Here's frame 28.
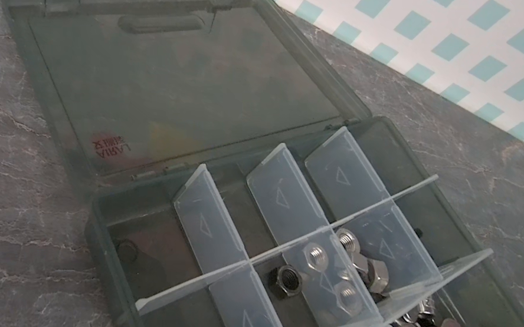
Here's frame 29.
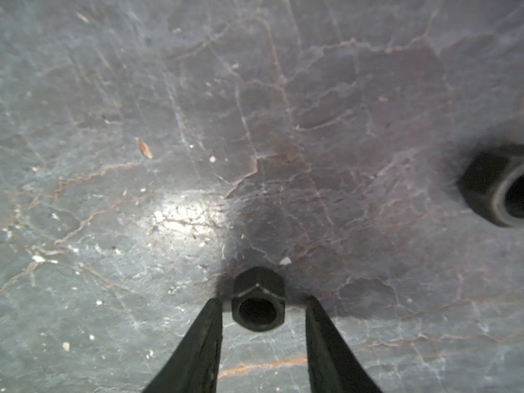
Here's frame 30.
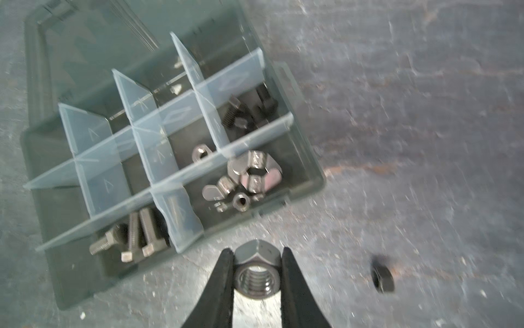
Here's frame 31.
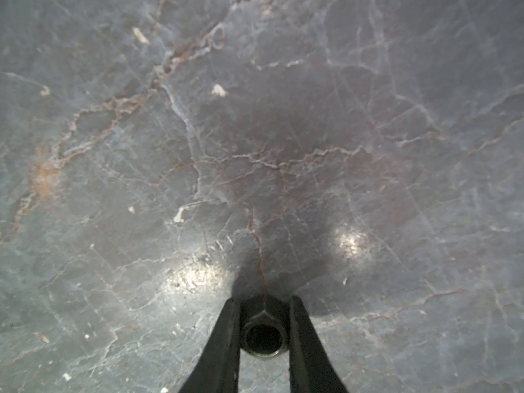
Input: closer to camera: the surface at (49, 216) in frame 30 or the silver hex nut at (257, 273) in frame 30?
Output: the silver hex nut at (257, 273) in frame 30
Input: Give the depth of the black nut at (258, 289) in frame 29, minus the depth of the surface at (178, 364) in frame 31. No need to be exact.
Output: -0.03 metres
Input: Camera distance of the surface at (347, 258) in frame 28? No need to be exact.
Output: 0.28 metres
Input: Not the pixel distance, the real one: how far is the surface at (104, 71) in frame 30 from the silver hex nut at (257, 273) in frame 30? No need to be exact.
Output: 0.33 metres
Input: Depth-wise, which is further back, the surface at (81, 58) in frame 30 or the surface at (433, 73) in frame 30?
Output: the surface at (81, 58) in frame 30
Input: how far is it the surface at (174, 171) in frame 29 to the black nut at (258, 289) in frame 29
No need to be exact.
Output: 0.05 metres
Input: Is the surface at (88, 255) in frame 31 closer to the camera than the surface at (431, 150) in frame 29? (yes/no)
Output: no
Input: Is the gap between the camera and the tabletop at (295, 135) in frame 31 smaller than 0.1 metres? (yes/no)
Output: yes
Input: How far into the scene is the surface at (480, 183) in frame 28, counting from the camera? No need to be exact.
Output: 0.54 metres
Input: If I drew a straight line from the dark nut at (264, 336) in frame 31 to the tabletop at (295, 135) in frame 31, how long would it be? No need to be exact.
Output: 0.07 metres
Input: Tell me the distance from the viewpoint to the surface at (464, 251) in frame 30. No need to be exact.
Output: 0.18 metres
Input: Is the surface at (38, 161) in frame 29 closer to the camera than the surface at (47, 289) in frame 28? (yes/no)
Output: yes
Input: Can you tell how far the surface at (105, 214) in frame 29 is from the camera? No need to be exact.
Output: 0.09 metres
